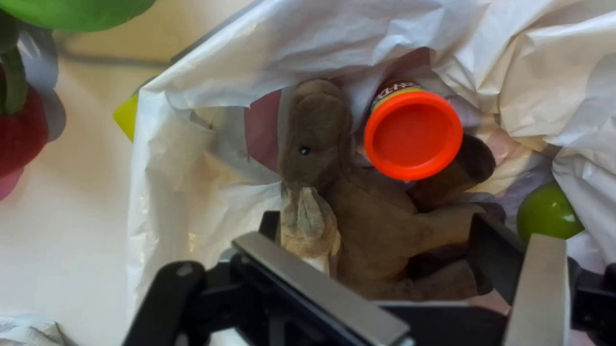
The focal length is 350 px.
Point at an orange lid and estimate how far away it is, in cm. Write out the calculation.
Location: (413, 135)
Edges: (370, 115), (455, 155)
Apparent span = sqrt((455 - 370)**2 + (155 - 115)**2) = 94 px
Real span ~ 5.2 cm
Distance = focal length * real span / apparent span = 350 * 5.2 / 94 = 19.4 cm
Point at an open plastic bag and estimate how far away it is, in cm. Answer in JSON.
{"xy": [163, 192], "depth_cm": 18.8}
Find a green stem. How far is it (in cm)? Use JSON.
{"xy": [14, 84], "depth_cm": 20.3}
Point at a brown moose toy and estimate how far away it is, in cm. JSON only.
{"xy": [375, 221], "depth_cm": 22.5}
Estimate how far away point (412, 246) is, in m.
0.233
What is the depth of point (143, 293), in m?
0.190
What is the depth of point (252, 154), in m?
0.229
